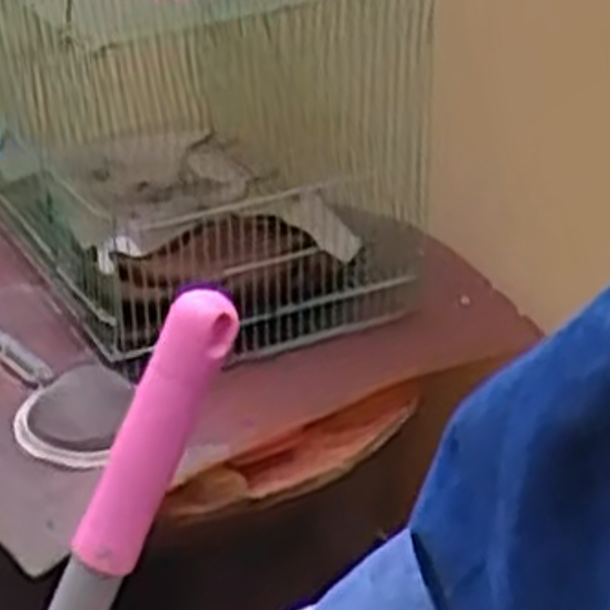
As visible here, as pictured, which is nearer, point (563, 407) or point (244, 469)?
point (563, 407)

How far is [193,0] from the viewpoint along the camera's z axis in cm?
122.6

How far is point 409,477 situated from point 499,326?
0.919 feet

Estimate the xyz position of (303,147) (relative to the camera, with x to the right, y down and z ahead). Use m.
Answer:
(-0.003, -0.152, 1.301)

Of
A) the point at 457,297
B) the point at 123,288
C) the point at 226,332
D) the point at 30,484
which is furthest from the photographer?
the point at 457,297

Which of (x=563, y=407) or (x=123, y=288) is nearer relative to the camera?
(x=563, y=407)

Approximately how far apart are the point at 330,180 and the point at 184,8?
0.708ft

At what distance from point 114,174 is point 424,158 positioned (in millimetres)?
386

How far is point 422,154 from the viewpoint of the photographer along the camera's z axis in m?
1.333

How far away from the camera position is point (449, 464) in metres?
0.401

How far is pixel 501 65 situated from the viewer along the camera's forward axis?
1358 millimetres

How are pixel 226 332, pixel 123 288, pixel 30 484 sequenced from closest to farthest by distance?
pixel 226 332
pixel 30 484
pixel 123 288

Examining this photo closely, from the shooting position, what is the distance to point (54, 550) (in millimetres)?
1042

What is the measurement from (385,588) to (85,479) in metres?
0.619

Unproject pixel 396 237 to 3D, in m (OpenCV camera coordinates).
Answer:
(0.091, -0.067, 1.351)

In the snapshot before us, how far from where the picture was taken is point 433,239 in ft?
4.560

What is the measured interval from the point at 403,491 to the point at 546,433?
4.421ft

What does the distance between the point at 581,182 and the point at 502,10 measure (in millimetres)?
270

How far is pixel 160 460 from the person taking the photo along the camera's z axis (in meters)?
0.558

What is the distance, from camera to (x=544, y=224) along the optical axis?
1505 mm

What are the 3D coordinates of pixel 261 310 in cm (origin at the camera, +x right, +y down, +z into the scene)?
(-4.2, 0.5, 125.1)

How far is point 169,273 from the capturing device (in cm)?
124.9

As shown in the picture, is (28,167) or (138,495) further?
(28,167)
